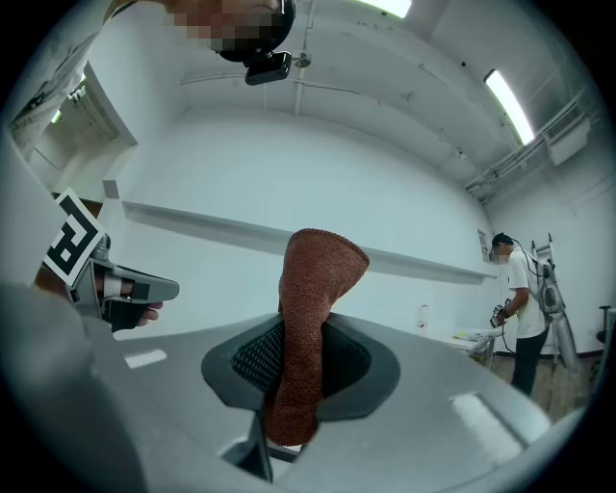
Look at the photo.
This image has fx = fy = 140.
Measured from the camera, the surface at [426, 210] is 1.324 m away.
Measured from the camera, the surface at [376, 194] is 1.247 m away.
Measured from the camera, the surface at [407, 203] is 1.290 m away.
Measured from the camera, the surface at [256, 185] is 1.087 m away.
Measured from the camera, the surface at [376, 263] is 1.188 m away.
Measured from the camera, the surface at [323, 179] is 1.198 m away.
